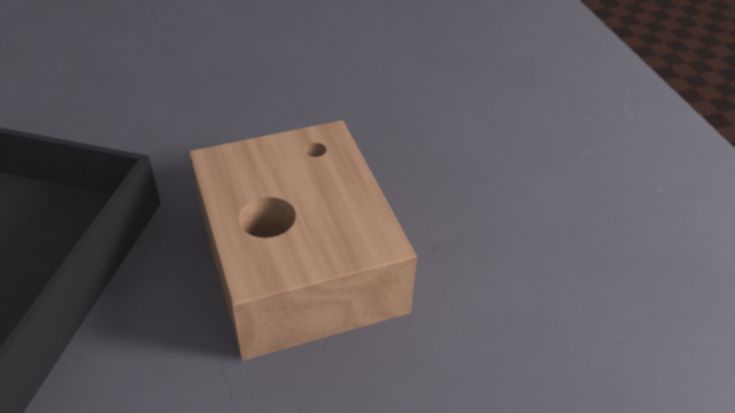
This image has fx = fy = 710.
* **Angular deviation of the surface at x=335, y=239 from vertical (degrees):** 90
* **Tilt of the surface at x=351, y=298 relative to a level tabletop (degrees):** 90
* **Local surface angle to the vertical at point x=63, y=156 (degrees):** 0
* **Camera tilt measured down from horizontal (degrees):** 45
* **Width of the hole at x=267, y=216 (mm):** 27
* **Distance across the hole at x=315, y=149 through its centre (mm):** 11
